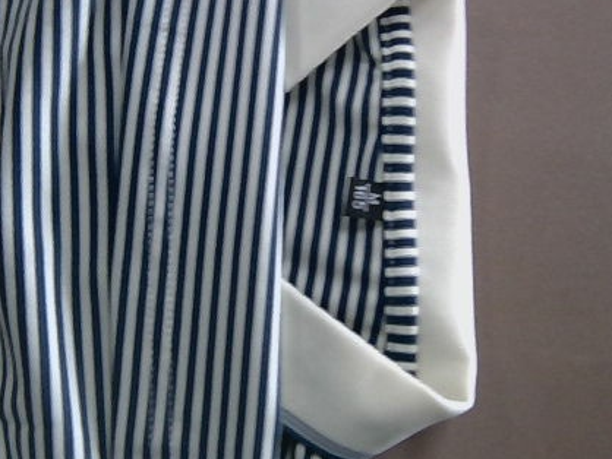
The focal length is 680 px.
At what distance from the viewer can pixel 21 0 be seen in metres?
0.241

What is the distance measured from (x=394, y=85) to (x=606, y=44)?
0.290 ft

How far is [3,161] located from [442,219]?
0.148 m

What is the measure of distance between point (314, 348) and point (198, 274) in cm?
4.6

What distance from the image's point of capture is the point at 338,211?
9.41 inches

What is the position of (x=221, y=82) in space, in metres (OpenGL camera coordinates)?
(-0.029, 0.050, -0.231)

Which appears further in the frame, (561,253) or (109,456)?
(561,253)

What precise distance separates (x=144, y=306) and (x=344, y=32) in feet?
0.385

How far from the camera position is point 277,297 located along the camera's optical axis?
0.224 metres

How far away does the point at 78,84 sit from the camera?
23.5 centimetres

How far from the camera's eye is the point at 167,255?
22.7 cm

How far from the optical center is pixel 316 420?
22.3cm

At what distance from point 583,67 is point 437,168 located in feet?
0.243

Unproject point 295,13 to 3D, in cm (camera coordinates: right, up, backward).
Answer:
(-0.4, 7.6, -24.2)

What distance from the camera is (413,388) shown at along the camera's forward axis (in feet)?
0.716

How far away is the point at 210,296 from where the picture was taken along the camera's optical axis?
0.737 ft

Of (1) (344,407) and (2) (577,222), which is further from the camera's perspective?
(2) (577,222)

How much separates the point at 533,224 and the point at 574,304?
0.107 feet

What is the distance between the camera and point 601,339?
0.245 metres

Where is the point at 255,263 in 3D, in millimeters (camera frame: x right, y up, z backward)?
(-17, -11, -223)

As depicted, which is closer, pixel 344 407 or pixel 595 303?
pixel 344 407
